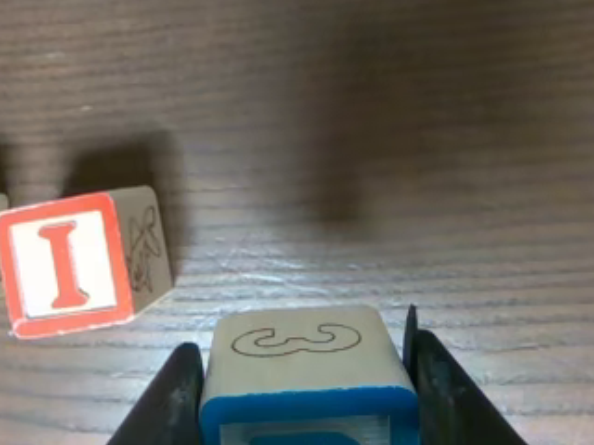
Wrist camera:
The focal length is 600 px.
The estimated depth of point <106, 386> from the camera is 17 centimetres.
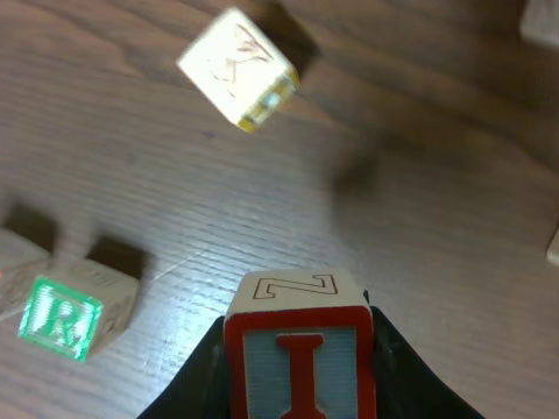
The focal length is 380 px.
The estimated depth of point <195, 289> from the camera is 18 centimetres.
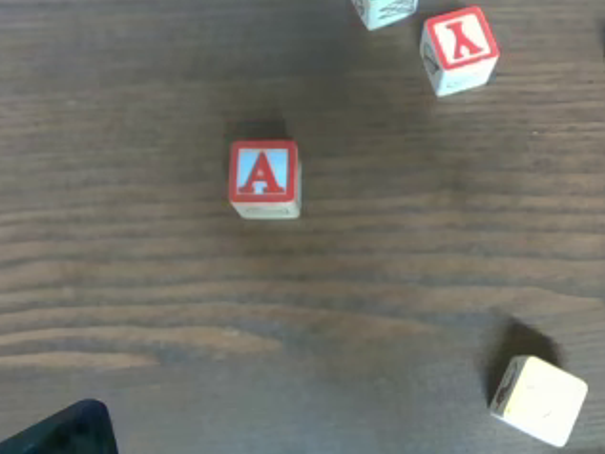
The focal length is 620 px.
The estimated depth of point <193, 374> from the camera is 30 centimetres.
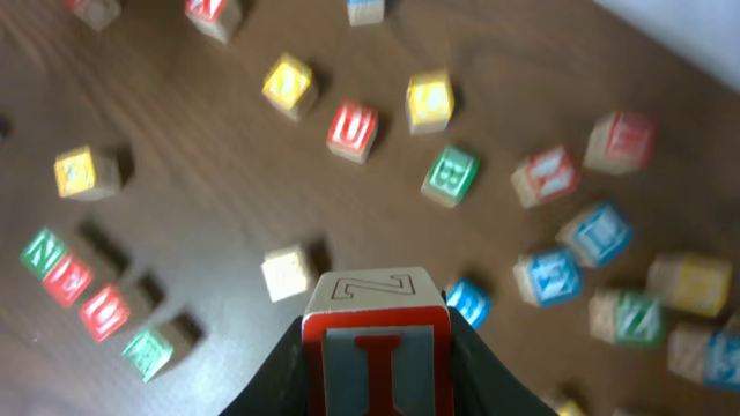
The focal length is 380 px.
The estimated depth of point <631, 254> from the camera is 29 centimetres.
